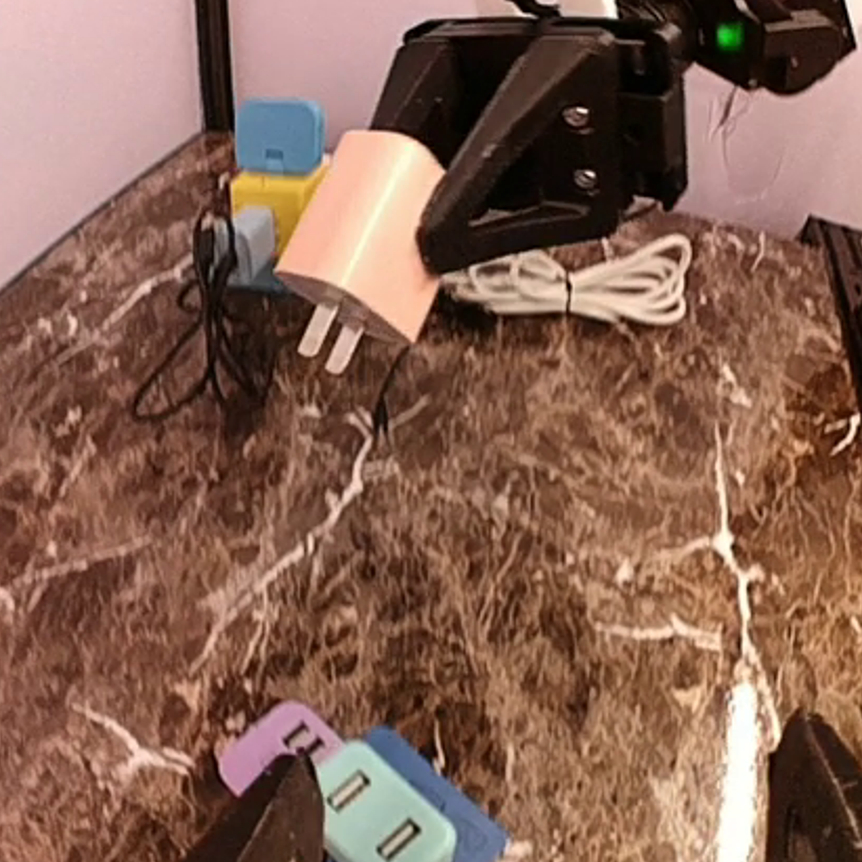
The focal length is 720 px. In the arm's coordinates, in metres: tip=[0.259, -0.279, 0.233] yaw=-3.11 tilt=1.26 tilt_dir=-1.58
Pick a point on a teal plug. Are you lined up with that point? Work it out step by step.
Teal plug: pixel (372, 819)
Where the gripper would land if lowered straight down: below the picture
Gap right in the picture ≈ -0.023 m
Gap up in the picture ≈ 0.017 m
Picture right, in the arm's axes = (cos(yaw), sin(yaw)) = (cos(-3.11), sin(-3.11)) = (-1.000, -0.032)
Picture up, in the arm's axes = (-sin(yaw), cos(yaw)) = (0.032, -1.000)
Move = gap right × picture right + gap up × picture up = -0.023 × (-1.000, -0.032) + 0.017 × (0.032, -1.000) = (0.024, -0.016) m
New position = tip + move = (0.259, -0.279) + (0.024, -0.016) = (0.283, -0.295) m
Length of the move = √(0.024² + (-0.016)²) = 0.029 m
Lined up (within 0.02 m)? 0.029 ≥ 0.02, so no
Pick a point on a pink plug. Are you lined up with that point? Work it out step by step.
Pink plug: pixel (359, 235)
Where the gripper would land if lowered straight down: below the picture
Gap right in the picture ≈ -0.033 m
Gap up in the picture ≈ 0.115 m
Picture right, in the arm's axes = (cos(yaw), sin(yaw)) = (cos(-3.11), sin(-3.11)) = (-1.000, -0.032)
Picture up, in the arm's axes = (-sin(yaw), cos(yaw)) = (0.032, -1.000)
Move = gap right × picture right + gap up × picture up = -0.033 × (-1.000, -0.032) + 0.115 × (0.032, -1.000) = (0.037, -0.114) m
New position = tip + move = (0.259, -0.279) + (0.037, -0.114) = (0.296, -0.393) m
Length of the move = √(0.037² + (-0.114)²) = 0.120 m
Lined up (within 0.02 m)? 0.120 ≥ 0.02, so no
